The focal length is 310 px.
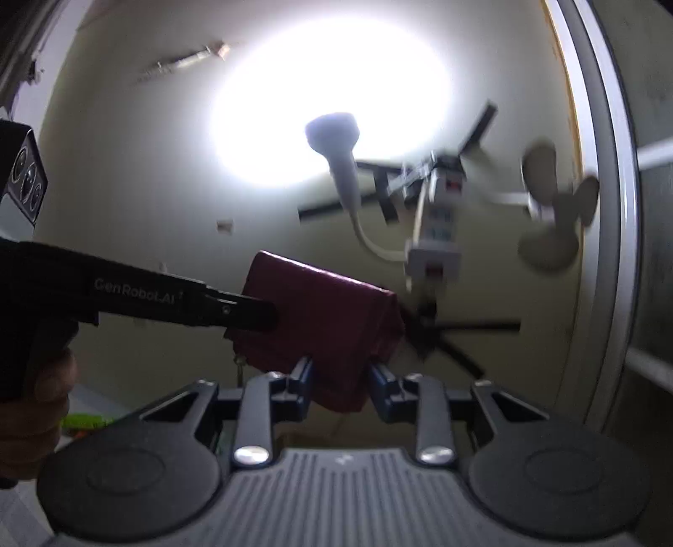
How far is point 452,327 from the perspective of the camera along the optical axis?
408 mm

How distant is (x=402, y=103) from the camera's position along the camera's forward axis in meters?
0.390

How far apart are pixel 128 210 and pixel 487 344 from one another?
642 millimetres

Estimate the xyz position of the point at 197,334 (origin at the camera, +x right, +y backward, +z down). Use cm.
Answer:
(-23.5, -46.5, 6.8)

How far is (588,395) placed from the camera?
1.136ft

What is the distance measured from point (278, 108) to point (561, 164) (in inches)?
17.33

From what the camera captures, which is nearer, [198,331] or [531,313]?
[531,313]

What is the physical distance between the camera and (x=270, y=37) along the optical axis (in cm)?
40.0

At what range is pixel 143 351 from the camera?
1.601 ft

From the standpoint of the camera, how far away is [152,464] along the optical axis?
4.7cm

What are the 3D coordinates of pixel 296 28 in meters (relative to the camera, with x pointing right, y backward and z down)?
(-0.082, -0.394, -0.453)

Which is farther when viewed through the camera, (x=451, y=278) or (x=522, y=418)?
(x=451, y=278)

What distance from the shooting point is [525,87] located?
0.357m

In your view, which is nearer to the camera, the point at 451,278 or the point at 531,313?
the point at 451,278

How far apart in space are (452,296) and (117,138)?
683 millimetres

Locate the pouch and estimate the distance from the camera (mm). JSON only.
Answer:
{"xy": [320, 312], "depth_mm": 141}

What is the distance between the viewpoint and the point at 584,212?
0.243 metres

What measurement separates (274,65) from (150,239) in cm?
36.0
